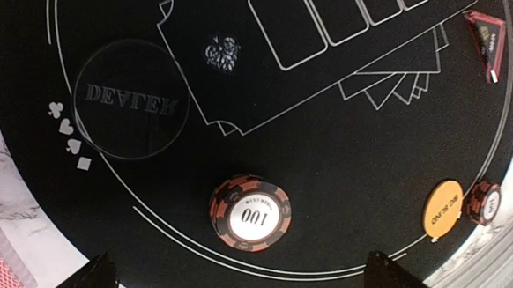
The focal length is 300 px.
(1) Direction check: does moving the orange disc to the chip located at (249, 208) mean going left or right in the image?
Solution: Left.
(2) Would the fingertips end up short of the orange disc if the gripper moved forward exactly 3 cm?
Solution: Yes.
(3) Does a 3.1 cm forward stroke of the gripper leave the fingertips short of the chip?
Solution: Yes.
